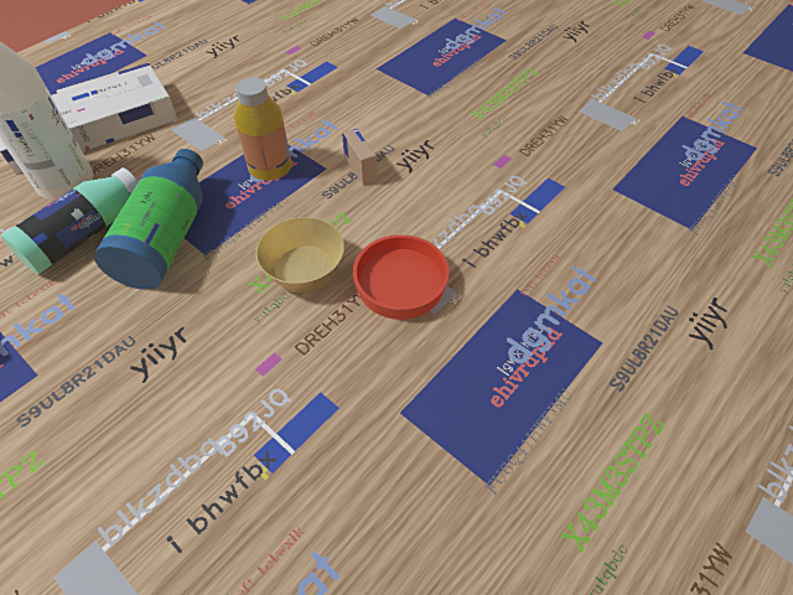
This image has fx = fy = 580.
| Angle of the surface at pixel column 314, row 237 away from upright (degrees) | 23° |
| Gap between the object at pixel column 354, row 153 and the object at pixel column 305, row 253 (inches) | 4 inches |
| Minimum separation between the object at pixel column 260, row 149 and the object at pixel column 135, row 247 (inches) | 2 inches |
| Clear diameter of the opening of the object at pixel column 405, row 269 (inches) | 3 inches |
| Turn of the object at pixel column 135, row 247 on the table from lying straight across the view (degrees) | 80° |
